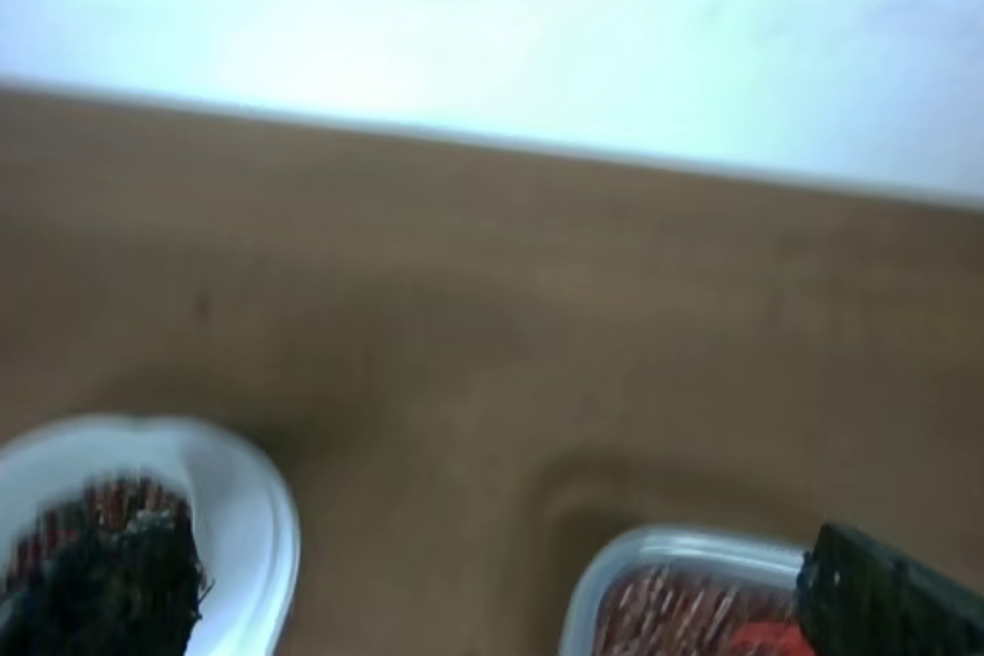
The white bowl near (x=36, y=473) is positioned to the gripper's left.
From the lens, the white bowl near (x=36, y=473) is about 29.7 cm away.
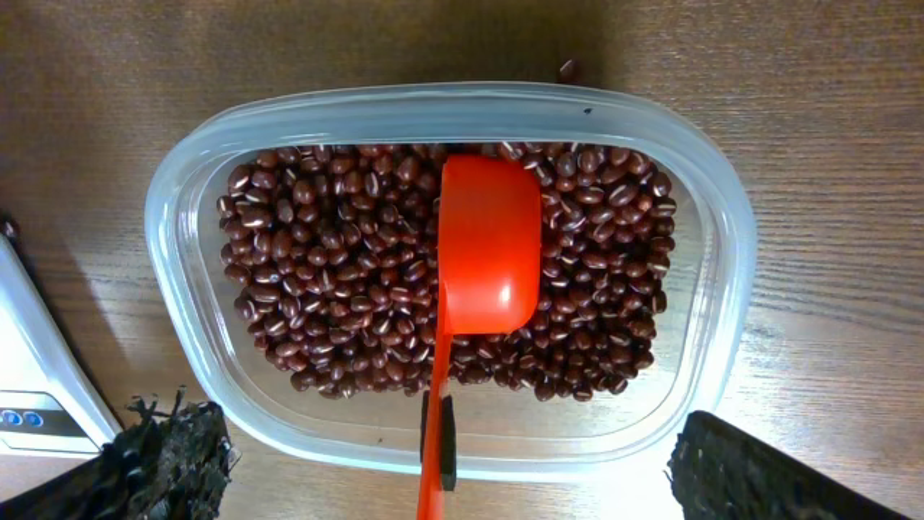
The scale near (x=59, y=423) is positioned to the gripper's left.
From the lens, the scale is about 26.3 cm away.
